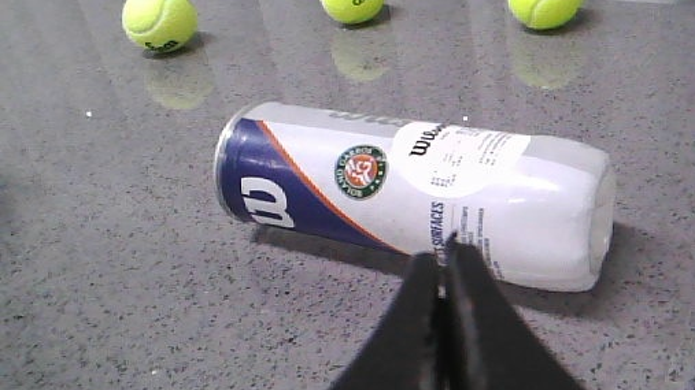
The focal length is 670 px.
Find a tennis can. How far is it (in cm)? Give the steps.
Pixel: (388, 184)
Endpoints: (216, 157), (612, 223)
Size in pixels = √((612 - 216)² + (223 - 157)²) = 401 px
Real size ≈ 21.8 cm
Distance = focal length · real size / size in pixels = 670 · 21.8 / 401 = 36.4 cm
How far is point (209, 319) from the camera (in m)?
0.35
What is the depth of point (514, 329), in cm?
8.6
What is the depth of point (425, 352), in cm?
8.2
